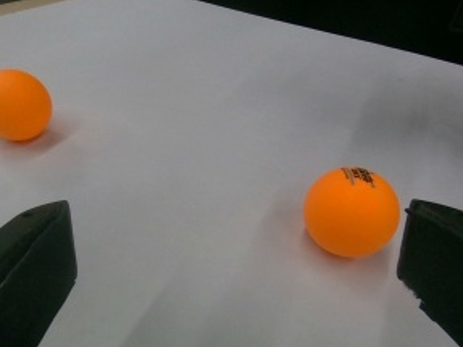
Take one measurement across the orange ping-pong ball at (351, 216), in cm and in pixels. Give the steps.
Physical size ~ 3.8 cm
Edge pixels: (351, 168), (351, 257)
Size in the image = 257 - 168 = 89 px
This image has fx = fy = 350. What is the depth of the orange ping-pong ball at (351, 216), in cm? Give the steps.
Depth = focal length * physical size / size in the image = 350 * 3.8 / 89 = 14.9 cm
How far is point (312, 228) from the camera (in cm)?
15.6
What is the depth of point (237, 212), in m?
0.183
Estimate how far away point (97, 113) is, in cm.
24.3
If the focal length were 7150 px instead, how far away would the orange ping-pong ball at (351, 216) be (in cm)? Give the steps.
Depth = focal length * physical size / size in the image = 7150 * 3.8 / 89 = 305.3 cm
